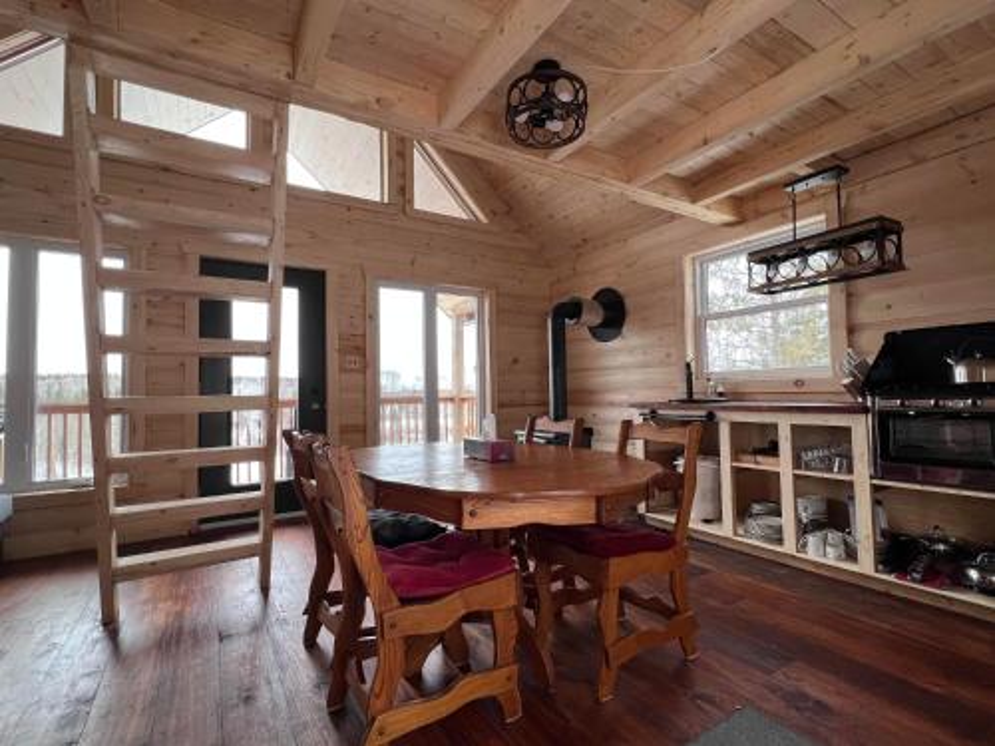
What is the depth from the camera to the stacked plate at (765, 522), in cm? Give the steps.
Edges: (763, 500), (763, 542)
True size parallel to the image plane ≈ 25.5 cm
Apparent size = 542 − 500 = 42 px
Focal length ≈ 510 px
Depth = focal length × true size ÷ apparent size = 510 × 25.5 ÷ 42 = 309.6 cm
